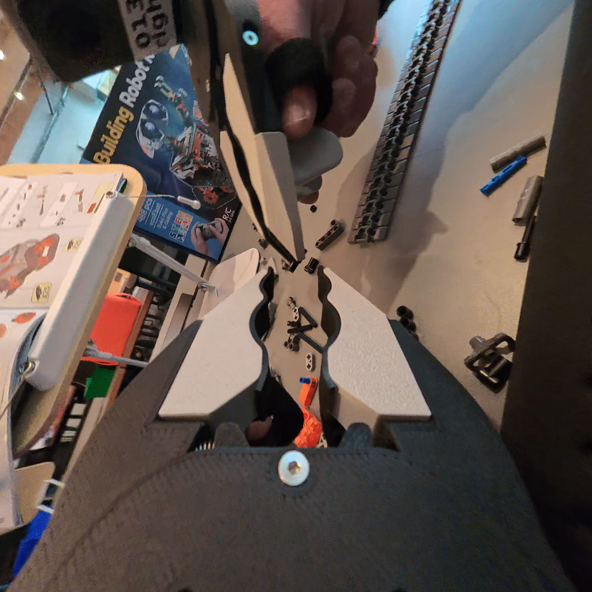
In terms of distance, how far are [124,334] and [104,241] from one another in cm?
154.8

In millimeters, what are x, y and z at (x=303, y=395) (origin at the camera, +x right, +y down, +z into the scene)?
(6, 81, 201)

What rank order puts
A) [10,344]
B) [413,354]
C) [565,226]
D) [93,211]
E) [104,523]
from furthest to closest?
[93,211] → [10,344] → [565,226] → [413,354] → [104,523]

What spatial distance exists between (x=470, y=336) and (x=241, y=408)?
130 millimetres

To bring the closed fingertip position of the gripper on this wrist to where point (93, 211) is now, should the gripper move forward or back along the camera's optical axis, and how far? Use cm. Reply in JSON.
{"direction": "forward", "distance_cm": 13.1}

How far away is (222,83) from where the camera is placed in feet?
0.454

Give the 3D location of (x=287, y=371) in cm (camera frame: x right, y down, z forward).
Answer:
(-0.8, 7.1, 23.5)

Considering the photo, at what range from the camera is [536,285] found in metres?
0.109

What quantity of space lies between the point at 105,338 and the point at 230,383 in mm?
1781

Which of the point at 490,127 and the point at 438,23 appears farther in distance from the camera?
the point at 438,23

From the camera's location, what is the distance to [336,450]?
52mm

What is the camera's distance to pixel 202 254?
446 millimetres

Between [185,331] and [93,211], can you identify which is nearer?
[185,331]

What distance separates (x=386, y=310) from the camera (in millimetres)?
179

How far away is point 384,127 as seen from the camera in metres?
0.240

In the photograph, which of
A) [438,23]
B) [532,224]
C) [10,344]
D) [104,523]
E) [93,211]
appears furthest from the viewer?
[93,211]

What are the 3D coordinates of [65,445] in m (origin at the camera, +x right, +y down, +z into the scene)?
(-2.566, 1.663, 2.766)

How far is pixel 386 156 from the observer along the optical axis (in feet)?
0.730

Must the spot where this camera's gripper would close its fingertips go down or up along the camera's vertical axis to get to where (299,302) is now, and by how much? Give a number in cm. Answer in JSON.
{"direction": "down", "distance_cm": 2.2}

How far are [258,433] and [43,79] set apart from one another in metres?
7.835

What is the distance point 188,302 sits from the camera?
20.92 inches

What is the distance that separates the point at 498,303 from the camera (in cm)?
13.2

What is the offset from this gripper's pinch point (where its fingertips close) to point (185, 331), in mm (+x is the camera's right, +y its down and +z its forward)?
(-40, 28, -63)

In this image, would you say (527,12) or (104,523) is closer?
(104,523)

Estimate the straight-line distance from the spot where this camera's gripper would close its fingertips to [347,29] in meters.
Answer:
0.153

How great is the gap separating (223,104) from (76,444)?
2.582 meters

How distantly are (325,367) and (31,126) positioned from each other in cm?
760.1
